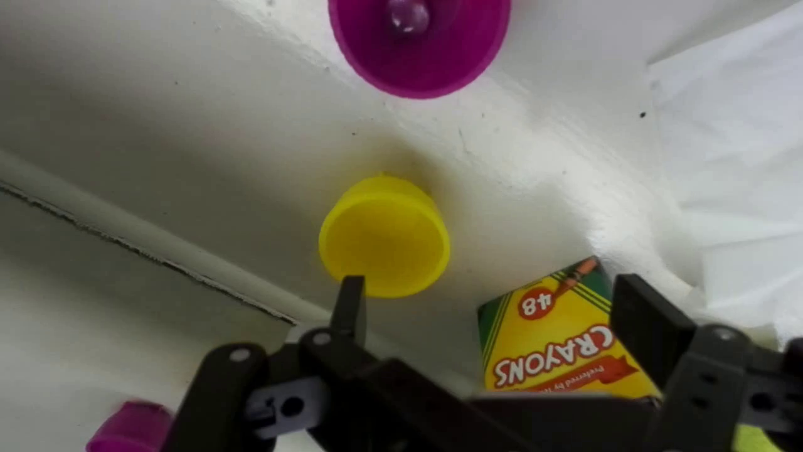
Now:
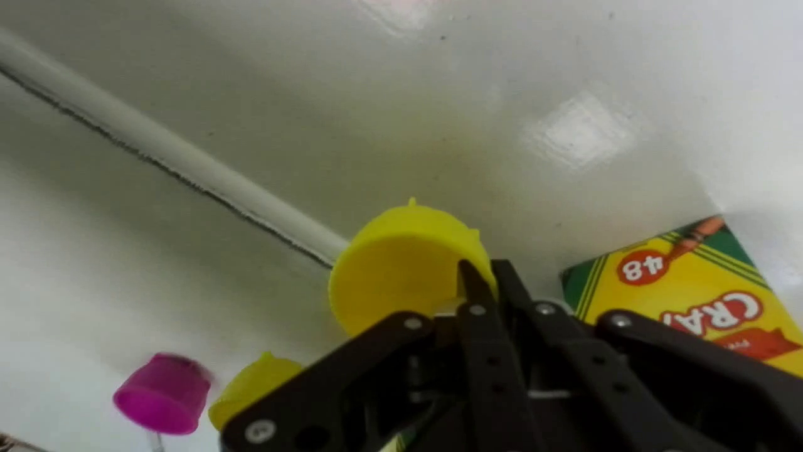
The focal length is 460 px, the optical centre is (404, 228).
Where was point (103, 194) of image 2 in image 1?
[69, 270]
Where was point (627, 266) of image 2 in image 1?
[525, 302]
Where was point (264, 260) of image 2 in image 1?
[221, 315]
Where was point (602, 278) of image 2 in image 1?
[507, 313]
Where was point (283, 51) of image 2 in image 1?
[222, 150]
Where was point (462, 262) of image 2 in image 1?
moved
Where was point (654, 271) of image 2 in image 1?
[544, 307]
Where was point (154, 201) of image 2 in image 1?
[117, 273]
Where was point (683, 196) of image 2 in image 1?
[563, 244]
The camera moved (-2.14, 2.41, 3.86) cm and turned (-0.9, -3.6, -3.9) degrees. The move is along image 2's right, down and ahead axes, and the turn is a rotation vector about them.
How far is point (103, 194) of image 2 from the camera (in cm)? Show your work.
Same point in image 1: (69, 270)
Lens distortion: small
With the camera's turn undone = (69, 270) rotated by (0.9, 3.6, 3.9) degrees = (110, 240)
Shift in y = 240 − 194 = 46 px
Pixels from centre = 240 − 228 = 12 px
Depth = (focal length × move down − pixels from centre × move ahead) / shift = (460 × 2.41 − 12 × 3.86) / 46 = (1108.6 − 46.32) / 46 = 1062.28 / 46 = 23.1 cm
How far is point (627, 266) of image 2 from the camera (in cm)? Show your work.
Same point in image 1: (525, 302)
Lens distortion: small
With the camera's turn undone = (525, 302) rotated by (0.9, 3.6, 3.9) degrees = (551, 305)
Shift in x = 551 − 627 = -76 px
Pixels from centre = 551 − 404 = 147 px
Depth = (focal length × move right − pixels from centre × move ahead) / shift = (460 × (-2.14) − 147 × 3.86) / (-76) = (-984.4 − 567.42) / (-76) = -1551.82 / (-76) = 20.4 cm
